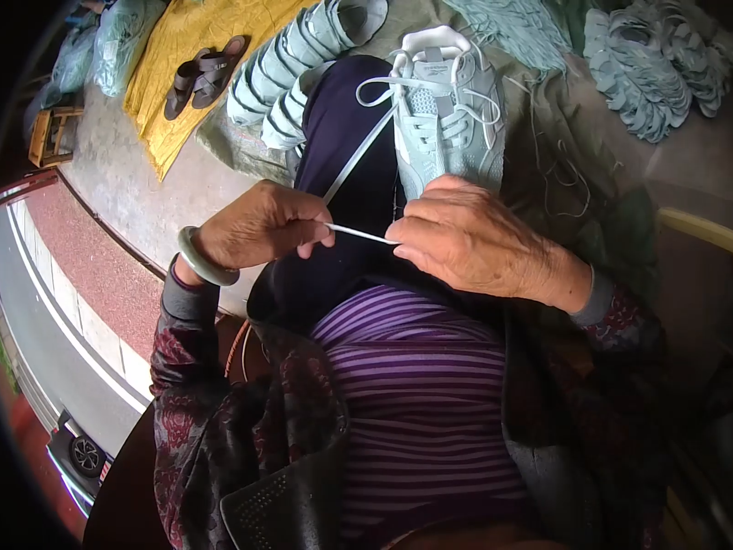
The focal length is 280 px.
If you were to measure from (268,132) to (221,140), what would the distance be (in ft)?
0.711

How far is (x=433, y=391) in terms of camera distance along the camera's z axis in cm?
21.5

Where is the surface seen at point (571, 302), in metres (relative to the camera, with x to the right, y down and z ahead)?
(0.172, 0.025, 0.192)

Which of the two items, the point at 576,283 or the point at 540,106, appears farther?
the point at 540,106

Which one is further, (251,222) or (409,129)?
(409,129)

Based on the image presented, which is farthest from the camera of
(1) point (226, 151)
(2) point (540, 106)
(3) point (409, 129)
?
(1) point (226, 151)

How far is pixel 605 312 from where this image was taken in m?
0.186

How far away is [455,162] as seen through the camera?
0.243 metres

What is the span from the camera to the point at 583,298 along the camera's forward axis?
0.188 m

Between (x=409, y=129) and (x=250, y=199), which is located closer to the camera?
(x=250, y=199)

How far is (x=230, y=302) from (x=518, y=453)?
0.909m

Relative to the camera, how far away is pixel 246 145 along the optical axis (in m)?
0.671

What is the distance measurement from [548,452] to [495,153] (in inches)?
10.85

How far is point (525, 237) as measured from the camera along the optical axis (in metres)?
0.193

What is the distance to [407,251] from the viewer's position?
0.237 metres

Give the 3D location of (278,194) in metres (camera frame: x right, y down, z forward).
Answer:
(-0.075, -0.066, 0.221)

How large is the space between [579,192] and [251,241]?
0.859 meters

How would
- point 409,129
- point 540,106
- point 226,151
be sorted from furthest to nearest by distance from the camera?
point 226,151 > point 540,106 > point 409,129

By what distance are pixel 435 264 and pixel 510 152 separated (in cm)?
60.6

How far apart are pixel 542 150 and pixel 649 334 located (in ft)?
2.100

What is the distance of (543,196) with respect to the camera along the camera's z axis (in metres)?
0.668

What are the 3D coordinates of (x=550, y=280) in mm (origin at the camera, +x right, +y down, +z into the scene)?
(144, 5, 188)

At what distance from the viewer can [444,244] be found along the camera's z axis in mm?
191
